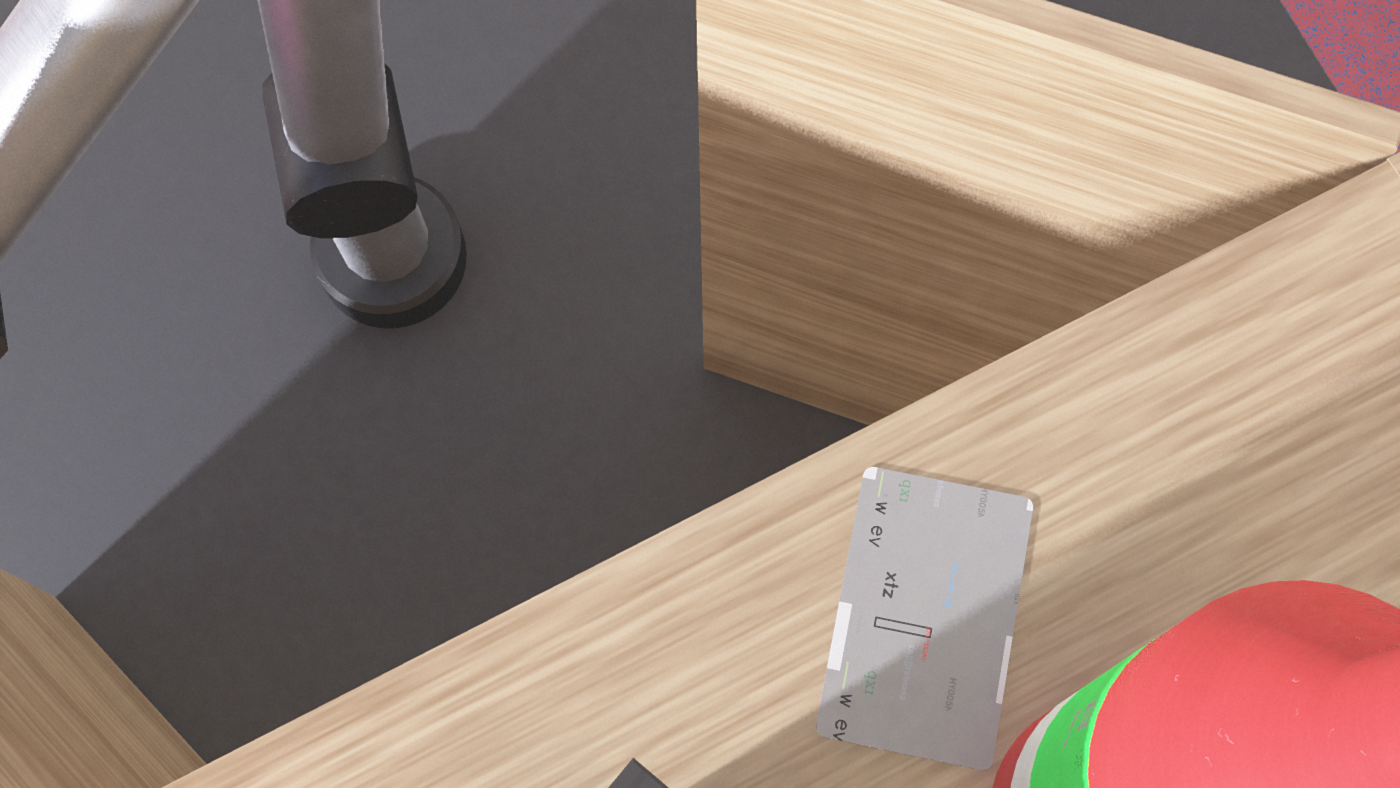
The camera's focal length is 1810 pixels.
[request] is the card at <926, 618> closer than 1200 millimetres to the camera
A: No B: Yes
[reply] B
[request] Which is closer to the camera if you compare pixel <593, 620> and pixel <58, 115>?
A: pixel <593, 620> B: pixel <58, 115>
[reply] A
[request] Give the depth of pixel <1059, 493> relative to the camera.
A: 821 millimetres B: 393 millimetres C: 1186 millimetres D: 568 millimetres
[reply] D
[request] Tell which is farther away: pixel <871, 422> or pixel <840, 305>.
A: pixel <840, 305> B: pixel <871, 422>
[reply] B
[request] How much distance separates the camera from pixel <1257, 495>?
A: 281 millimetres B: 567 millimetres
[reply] B
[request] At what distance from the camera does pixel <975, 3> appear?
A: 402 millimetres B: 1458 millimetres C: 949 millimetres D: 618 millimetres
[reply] D
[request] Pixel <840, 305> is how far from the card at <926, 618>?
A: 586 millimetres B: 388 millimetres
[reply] B
